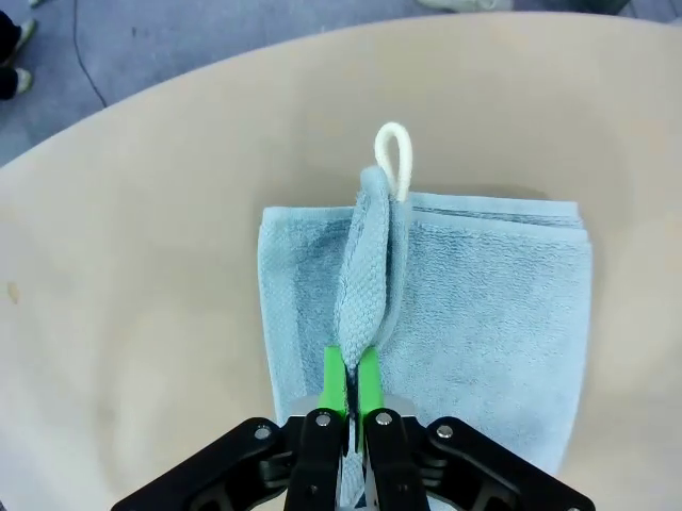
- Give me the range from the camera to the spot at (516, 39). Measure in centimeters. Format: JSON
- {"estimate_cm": 17.8}
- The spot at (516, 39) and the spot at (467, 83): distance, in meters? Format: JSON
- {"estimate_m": 0.044}
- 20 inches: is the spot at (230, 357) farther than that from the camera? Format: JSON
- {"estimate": false}
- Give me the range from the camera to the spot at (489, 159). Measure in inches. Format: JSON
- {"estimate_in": 7.5}
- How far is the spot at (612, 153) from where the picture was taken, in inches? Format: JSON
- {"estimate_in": 7.2}
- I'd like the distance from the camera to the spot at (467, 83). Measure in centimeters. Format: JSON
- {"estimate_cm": 18.5}
